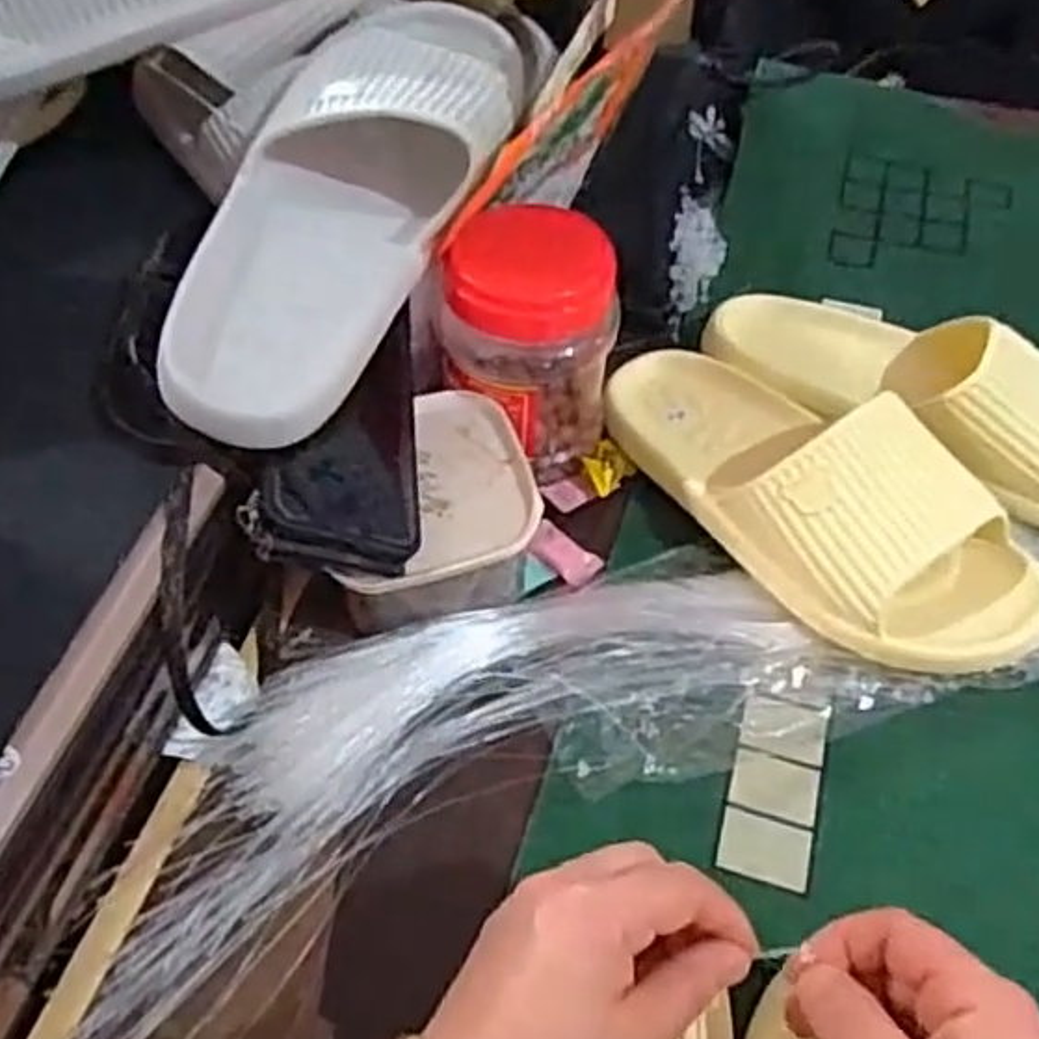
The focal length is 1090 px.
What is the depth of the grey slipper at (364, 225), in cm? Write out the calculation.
Edge pixels: (460, 6), (200, 433)
Actual span parallel to the image plane ≈ 24.4 cm
Span in the image = √((460 - 200)² + (433 - 6)²) = 500 px
Depth = focal length × actual span / span in the image = 1090 × 24.4 / 500 = 53.2 cm
